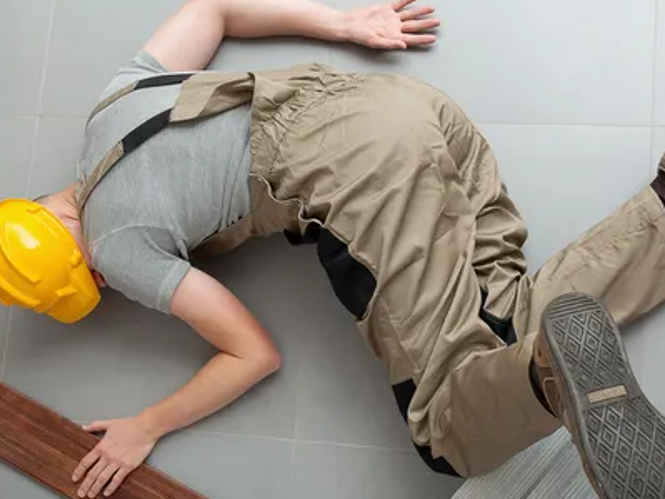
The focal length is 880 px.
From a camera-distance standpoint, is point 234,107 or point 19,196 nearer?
point 234,107

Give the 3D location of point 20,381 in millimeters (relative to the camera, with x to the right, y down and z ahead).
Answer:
(-525, 222, 1494)

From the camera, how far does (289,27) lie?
4.72ft

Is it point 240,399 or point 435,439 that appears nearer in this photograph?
point 435,439

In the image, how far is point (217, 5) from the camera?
4.67 feet

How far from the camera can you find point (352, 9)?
1.46 meters

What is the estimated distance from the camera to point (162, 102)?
4.10ft

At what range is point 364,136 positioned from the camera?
1.19m

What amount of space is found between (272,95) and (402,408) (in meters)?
0.47

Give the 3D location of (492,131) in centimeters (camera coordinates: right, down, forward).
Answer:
(25, -19, 139)

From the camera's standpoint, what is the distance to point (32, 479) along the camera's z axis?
146 centimetres

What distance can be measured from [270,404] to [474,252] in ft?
1.40

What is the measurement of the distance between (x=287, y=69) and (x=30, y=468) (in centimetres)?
77

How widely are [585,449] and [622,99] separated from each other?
0.68 meters

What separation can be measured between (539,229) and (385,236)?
0.32 metres

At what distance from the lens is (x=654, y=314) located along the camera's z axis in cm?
130

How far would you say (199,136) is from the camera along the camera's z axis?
1.24m

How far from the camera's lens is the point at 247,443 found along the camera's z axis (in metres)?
1.41

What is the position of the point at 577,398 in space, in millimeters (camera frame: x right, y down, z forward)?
(248, 150, 882)

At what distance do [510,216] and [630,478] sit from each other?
490mm
